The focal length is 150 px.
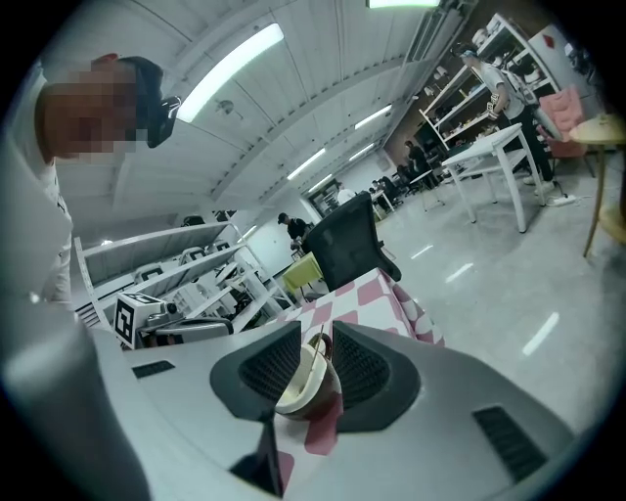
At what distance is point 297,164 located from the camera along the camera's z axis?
4.110 metres

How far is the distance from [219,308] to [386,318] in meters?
4.975

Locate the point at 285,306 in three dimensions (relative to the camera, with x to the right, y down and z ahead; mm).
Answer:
(-600, 1182, 2917)

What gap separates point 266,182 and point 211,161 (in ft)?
6.644

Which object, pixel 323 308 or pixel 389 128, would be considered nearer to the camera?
pixel 323 308

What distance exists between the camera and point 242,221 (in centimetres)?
456.4

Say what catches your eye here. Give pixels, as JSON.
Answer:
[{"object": "cup", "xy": [305, 385]}]

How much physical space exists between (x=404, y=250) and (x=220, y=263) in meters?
2.845

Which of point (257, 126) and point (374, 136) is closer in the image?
point (257, 126)

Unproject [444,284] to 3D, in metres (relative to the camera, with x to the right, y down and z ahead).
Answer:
(1.123, 0.297, 1.012)

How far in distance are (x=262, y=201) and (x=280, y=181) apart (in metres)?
0.830

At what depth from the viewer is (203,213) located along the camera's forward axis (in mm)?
2389

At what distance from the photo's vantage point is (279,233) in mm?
4818

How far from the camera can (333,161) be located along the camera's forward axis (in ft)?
15.107

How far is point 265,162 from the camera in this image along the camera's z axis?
3.055 m

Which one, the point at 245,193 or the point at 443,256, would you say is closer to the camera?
the point at 443,256

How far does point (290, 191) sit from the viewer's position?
451.1 centimetres

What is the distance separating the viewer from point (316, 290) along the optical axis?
9.615 ft
